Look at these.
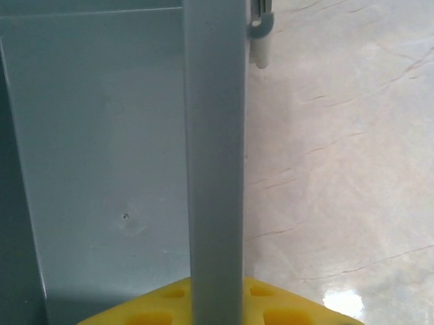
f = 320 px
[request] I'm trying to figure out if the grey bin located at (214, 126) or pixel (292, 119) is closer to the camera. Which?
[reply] The grey bin located at (214, 126)
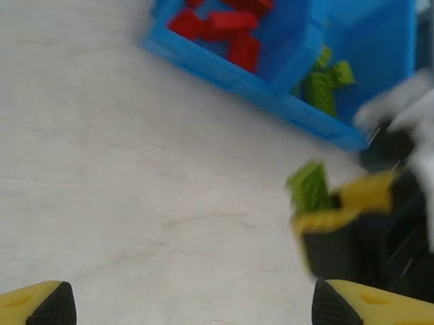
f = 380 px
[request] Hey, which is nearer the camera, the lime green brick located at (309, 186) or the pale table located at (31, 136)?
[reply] The lime green brick
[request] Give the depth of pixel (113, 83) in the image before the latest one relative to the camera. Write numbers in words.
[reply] Seventeen centimetres
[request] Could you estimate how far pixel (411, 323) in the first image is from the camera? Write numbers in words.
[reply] Eighteen centimetres
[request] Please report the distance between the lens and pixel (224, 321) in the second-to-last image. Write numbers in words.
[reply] Six centimetres
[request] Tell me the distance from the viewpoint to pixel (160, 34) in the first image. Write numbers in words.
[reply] Sixteen centimetres
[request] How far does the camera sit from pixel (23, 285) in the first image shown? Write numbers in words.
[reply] Eighteen centimetres
